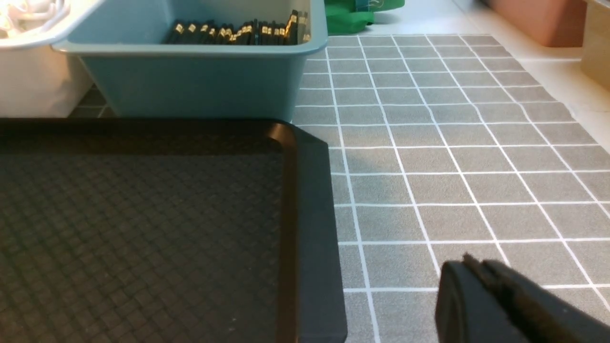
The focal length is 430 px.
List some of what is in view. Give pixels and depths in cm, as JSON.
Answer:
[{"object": "grey table", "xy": [452, 157], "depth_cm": 38.7}]

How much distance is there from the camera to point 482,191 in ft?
1.154

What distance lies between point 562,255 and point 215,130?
0.296m

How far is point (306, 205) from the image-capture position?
0.957 ft

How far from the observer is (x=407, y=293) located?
0.275 meters

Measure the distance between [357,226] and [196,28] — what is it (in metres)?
0.403

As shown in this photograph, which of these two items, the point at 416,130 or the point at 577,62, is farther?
the point at 577,62

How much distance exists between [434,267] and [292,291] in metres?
0.104

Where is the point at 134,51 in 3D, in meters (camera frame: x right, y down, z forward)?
(-0.136, -0.098, 0.331)

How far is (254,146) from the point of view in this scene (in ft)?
1.269

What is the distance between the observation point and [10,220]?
1.032ft

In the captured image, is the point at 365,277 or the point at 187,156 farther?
the point at 187,156

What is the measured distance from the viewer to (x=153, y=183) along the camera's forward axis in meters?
0.348

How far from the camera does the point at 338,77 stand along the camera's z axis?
1.666 ft

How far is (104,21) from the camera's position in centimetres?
42.8

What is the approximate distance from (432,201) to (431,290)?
8.6cm

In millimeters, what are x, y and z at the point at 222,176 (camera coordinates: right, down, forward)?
(-75, -2, 355)

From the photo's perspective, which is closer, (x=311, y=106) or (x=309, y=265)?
(x=309, y=265)
